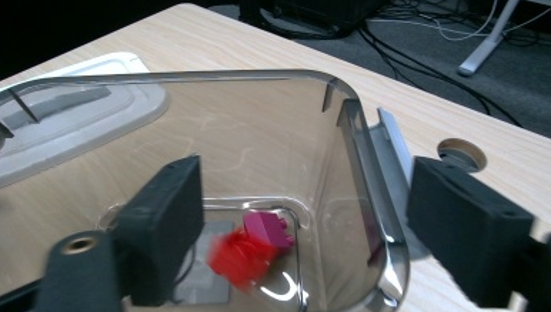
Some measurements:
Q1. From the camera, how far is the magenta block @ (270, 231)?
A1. 9.3 inches

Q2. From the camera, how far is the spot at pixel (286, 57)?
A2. 18.3 inches

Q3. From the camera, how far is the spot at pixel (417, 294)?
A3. 9.3 inches

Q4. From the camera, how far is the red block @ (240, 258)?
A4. 8.8 inches

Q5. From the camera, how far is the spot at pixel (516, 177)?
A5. 12.2 inches

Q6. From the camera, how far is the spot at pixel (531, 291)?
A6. 2.5 inches

